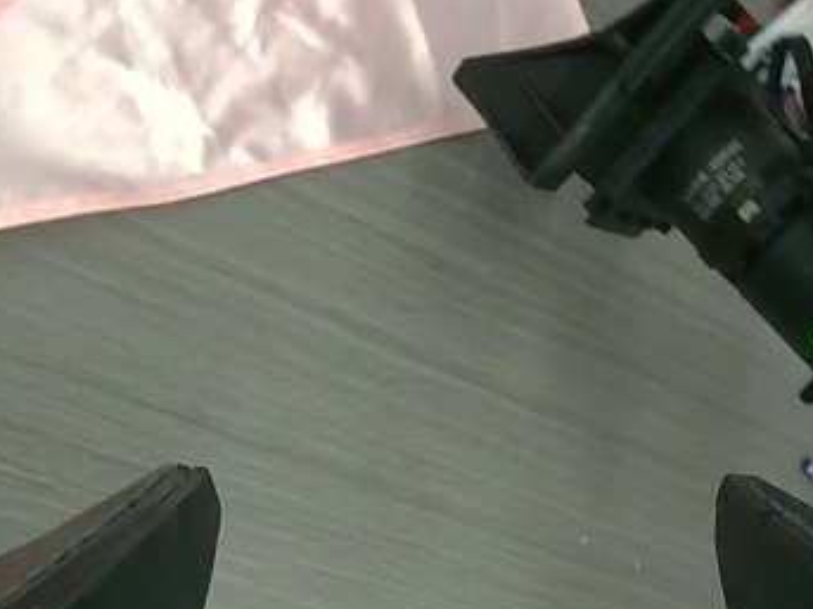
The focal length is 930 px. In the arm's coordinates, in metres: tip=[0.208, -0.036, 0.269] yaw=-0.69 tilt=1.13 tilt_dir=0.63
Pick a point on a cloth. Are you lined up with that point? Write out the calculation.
Cloth: at (183, 60)
Spot straight below the gripper: (171, 531)
Gap right in the picture ≈ -0.008 m
Gap up in the picture ≈ 0.202 m
Picture right, in the arm's axes = (cos(yaw), sin(yaw)) = (cos(-0.69), sin(-0.69)) = (0.771, -0.637)
Picture up, in the arm's axes = (-sin(yaw), cos(yaw)) = (0.637, 0.771)
Move = gap right × picture right + gap up × picture up = -0.008 × (0.771, -0.637) + 0.202 × (0.637, 0.771) = (0.123, 0.161) m
Target = tip + move = (0.208, -0.036) + (0.123, 0.161) = (0.331, 0.125) m
Length of the move = √(0.123² + 0.161²) = 0.203 m
Lined up (within 0.02 m)? 0.203 ≥ 0.02, so no
